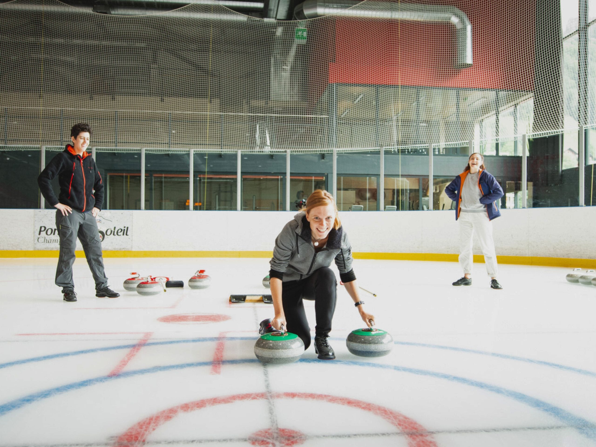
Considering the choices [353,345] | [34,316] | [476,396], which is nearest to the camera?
[476,396]

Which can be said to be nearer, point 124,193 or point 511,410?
point 511,410

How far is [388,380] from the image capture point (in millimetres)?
1630

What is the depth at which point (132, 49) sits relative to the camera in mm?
9484

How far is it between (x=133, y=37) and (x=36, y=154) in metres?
3.04

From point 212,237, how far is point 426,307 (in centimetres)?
614

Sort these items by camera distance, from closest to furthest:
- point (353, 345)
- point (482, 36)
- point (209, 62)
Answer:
point (353, 345), point (482, 36), point (209, 62)

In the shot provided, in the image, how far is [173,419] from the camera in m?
1.26

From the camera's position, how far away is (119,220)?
346 inches

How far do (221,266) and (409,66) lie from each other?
488 cm

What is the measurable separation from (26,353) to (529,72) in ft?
24.5

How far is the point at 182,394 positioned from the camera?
147 centimetres

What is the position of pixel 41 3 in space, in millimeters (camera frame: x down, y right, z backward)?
(-4399, -5125, -9305)

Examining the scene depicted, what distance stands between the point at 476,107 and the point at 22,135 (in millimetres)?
8266

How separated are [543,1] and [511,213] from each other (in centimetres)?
321

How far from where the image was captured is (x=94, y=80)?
9.21 meters

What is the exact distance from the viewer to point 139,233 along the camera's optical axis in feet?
28.9

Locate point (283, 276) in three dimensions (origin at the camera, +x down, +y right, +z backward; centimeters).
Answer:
(23, -6, -205)

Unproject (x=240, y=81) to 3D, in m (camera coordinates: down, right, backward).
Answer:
(-2.82, -1.14, -9.24)

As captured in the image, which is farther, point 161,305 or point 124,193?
point 124,193

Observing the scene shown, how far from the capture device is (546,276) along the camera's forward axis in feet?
17.7

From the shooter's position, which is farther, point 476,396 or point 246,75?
point 246,75

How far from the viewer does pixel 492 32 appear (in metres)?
7.69
